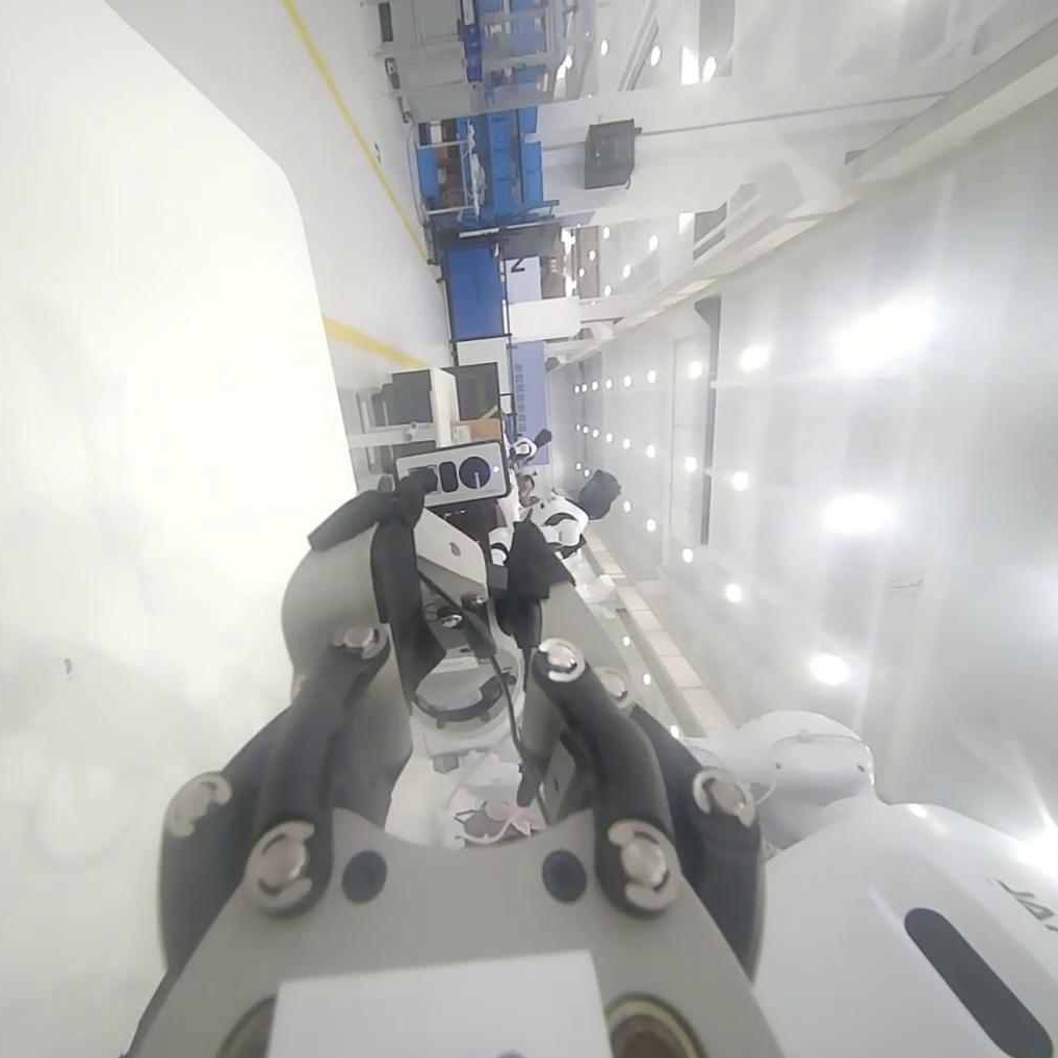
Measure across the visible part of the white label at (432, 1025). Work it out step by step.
True span: about 3.4 cm
Endpoints: (274, 1025), (604, 1025)
Span in pixels = 604 - 274 = 330 px
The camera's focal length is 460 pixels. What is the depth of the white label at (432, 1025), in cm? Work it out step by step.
Distance from the camera = focal length * true span / span in pixels = 460 * 3.4 / 330 = 4.7 cm
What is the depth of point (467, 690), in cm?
23.0
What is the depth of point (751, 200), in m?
4.593
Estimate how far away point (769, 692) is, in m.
5.249
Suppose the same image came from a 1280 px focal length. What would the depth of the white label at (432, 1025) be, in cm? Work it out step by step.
Distance from the camera = focal length * true span / span in pixels = 1280 * 3.4 / 330 = 13.2 cm
